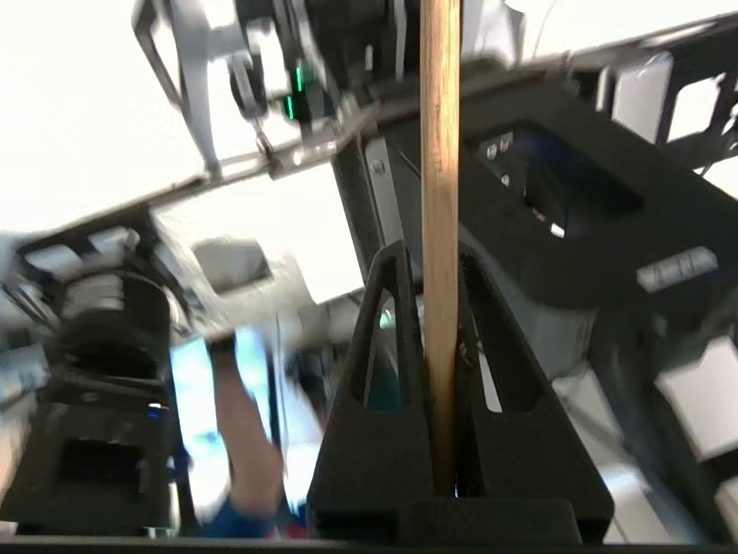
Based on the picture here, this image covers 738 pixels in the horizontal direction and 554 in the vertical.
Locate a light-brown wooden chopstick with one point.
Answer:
(440, 153)

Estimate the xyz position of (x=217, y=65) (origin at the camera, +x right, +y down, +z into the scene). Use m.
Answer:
(-0.206, -0.284, 0.679)

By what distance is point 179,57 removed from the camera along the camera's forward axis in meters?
0.671

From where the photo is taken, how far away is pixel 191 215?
416 millimetres

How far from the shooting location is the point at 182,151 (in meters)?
0.858

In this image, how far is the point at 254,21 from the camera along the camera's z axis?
63.6cm

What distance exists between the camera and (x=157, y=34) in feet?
2.120

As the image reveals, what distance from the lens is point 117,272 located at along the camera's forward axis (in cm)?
41.5

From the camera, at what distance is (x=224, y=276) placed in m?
0.456

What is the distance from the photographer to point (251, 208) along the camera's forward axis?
427 millimetres
